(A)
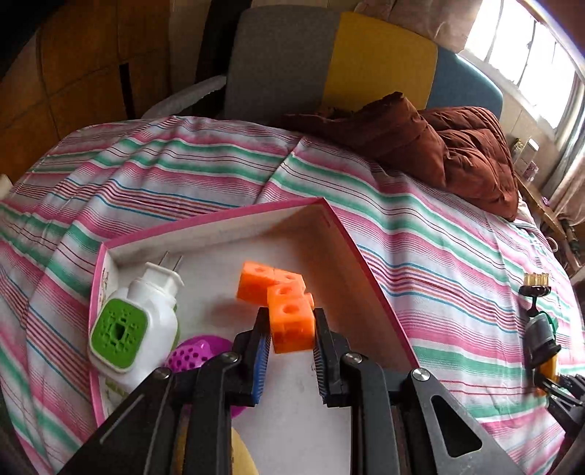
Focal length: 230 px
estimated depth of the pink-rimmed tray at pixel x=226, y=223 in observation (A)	16.2 centimetres
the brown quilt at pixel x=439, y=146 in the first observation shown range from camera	25.2 centimetres
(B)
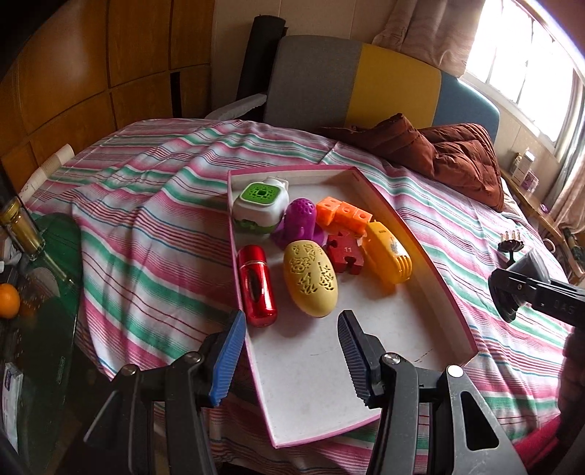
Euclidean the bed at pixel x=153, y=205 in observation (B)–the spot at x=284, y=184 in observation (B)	17.2 centimetres
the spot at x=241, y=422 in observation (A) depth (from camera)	10.2 centimetres
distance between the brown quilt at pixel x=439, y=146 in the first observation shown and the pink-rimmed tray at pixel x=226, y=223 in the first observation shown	31.6 centimetres
